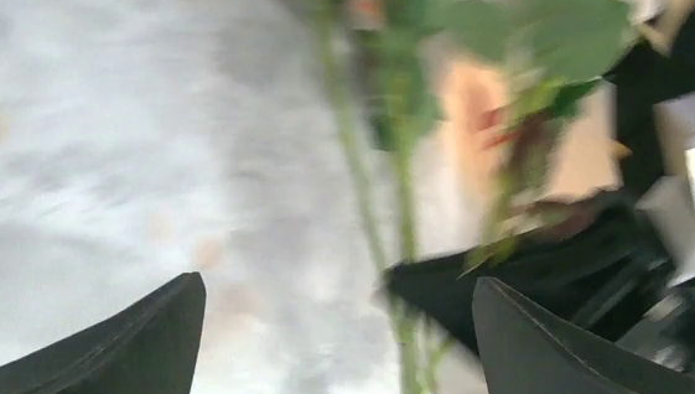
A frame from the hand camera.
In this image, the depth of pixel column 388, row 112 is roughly 436 millimeters.
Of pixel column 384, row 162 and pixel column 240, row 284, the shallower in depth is pixel column 240, row 284.
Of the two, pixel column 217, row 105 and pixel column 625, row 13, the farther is pixel column 217, row 105.
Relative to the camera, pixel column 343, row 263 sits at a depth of 418 millimeters.
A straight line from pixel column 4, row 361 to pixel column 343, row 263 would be 233 millimeters long.
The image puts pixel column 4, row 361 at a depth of 257 millimeters.
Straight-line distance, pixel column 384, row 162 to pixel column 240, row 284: 172 millimeters.
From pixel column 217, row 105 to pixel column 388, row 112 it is 147 millimeters.
